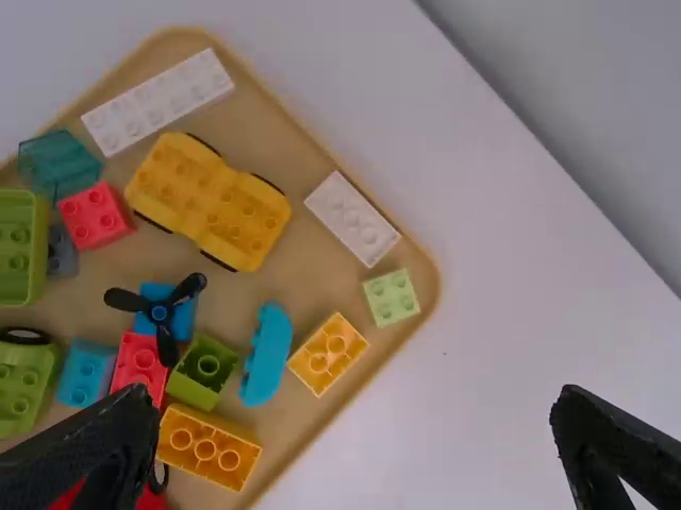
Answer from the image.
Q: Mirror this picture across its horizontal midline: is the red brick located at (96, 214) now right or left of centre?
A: left
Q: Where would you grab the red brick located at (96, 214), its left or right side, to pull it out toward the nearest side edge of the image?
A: left
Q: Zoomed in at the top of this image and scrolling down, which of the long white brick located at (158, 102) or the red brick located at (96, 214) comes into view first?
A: the long white brick
